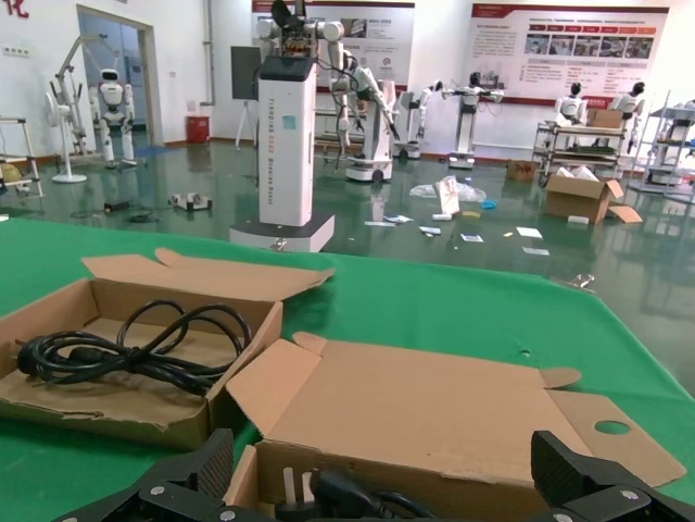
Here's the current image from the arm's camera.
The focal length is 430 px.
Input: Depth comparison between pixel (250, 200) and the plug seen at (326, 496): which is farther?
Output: Pixel (250, 200)
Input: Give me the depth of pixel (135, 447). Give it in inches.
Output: 13.4 inches
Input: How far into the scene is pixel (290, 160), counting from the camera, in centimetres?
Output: 247.2 centimetres
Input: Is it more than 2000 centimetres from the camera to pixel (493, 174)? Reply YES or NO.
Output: NO
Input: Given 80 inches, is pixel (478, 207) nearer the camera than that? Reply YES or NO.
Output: NO
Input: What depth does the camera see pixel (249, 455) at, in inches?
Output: 10.8 inches
